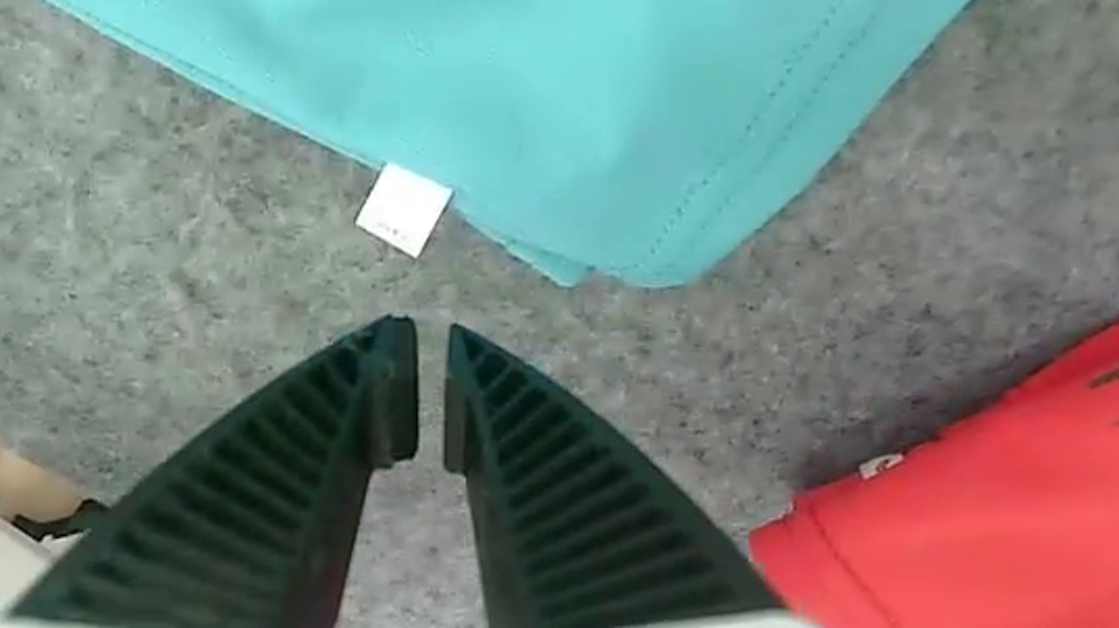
will need to grip the small white tag, how wide is it
Answer:
0.016 m
